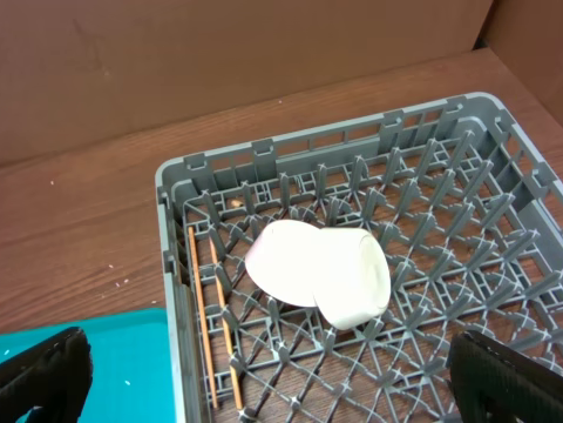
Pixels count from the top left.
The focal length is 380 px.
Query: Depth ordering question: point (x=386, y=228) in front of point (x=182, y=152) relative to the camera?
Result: Yes.
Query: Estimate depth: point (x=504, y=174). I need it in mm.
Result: 542 millimeters.
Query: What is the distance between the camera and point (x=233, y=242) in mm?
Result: 544 millimeters.
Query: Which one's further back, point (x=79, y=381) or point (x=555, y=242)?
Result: Point (x=555, y=242).
